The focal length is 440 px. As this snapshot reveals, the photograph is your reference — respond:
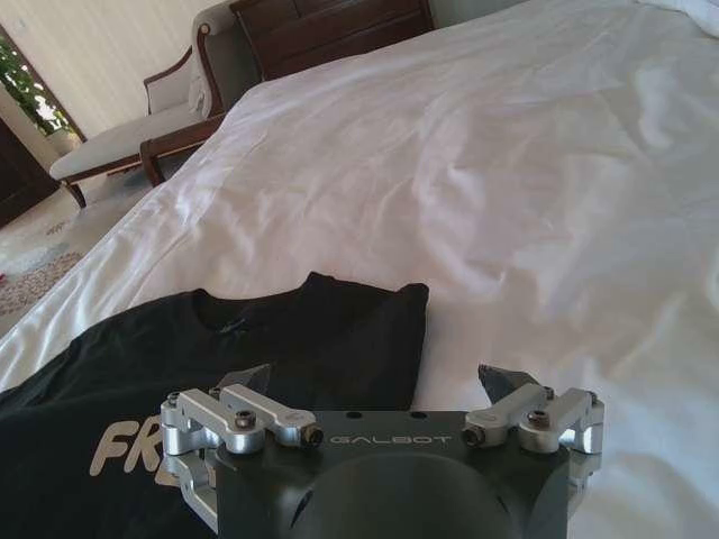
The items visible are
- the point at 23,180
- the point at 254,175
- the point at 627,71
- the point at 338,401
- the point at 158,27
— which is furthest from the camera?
the point at 23,180

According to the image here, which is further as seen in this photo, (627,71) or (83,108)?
(83,108)

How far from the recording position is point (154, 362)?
0.48 meters

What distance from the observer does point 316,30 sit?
2694 mm

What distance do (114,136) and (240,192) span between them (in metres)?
3.21

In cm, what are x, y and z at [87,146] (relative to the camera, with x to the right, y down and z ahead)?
(-210.3, -99.9, 344.2)

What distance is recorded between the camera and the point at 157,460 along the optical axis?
373 mm

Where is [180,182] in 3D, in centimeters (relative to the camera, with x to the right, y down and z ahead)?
(-40.2, -21.0, 101.8)

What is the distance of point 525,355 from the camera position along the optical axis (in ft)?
1.07

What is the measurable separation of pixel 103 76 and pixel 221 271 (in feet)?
12.86

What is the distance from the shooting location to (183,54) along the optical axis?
339.3cm

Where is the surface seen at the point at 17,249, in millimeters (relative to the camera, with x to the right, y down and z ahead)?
(-2547, -175, 3302)

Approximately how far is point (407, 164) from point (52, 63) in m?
4.24

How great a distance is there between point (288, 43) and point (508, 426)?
10.071ft

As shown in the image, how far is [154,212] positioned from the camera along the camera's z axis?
917mm

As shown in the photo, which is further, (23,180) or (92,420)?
(23,180)

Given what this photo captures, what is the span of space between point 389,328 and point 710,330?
0.22 m

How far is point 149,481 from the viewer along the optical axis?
1.180ft

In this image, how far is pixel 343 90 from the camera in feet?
3.42

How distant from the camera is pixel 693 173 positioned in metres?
0.41

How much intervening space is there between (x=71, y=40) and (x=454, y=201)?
417.1cm

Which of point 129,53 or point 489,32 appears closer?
point 489,32

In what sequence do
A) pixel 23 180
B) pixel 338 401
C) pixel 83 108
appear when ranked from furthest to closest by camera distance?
1. pixel 23 180
2. pixel 83 108
3. pixel 338 401
